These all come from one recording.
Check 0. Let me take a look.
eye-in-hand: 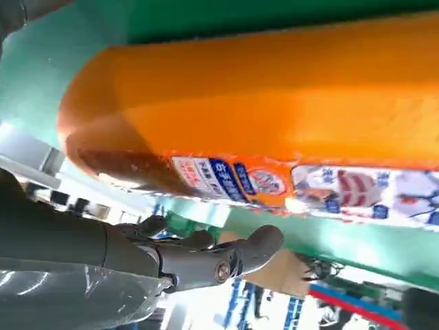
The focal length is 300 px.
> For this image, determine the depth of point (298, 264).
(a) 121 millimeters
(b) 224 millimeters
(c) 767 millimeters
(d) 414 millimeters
c
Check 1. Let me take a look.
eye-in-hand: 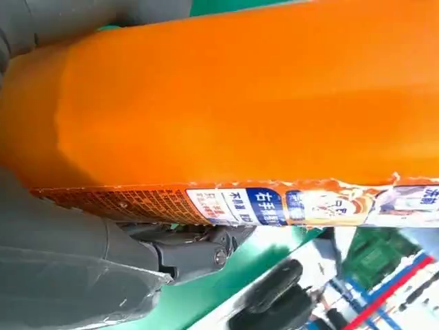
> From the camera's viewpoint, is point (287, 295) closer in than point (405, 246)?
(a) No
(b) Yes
b
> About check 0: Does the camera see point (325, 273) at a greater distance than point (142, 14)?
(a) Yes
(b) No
a
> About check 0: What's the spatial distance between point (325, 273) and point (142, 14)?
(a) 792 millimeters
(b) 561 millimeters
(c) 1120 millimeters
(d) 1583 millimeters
a
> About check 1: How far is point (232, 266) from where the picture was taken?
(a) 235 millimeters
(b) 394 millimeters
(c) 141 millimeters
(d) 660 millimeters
d
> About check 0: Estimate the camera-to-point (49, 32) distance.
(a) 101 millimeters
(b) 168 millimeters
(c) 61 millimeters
b
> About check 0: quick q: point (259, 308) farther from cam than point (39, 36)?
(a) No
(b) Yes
b
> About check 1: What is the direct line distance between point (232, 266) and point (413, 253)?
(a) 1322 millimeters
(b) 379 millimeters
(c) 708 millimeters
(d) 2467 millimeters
d
